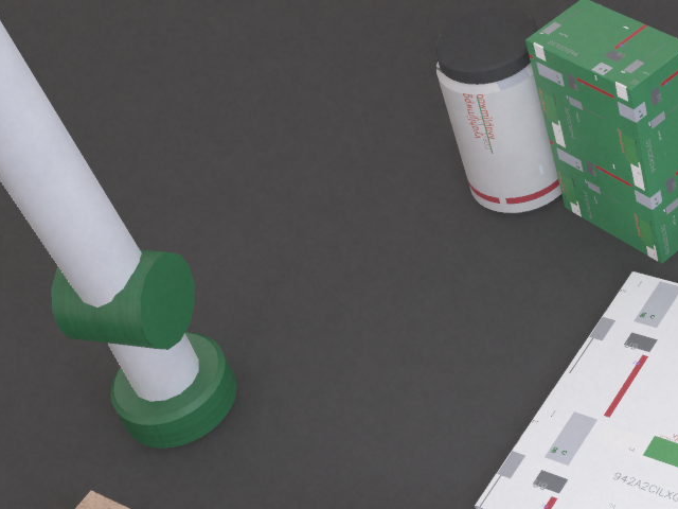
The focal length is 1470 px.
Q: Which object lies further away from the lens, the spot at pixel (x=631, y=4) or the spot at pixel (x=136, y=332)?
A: the spot at pixel (x=631, y=4)
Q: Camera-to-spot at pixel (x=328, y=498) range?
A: 101.4 centimetres
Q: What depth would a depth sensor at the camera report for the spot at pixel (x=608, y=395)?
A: 99.8 centimetres
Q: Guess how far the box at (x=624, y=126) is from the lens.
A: 100.9 centimetres
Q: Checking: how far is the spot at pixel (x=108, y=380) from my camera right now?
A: 116.2 centimetres
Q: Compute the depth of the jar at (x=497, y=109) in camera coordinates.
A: 109.0 centimetres
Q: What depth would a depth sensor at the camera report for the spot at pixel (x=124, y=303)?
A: 100.2 centimetres
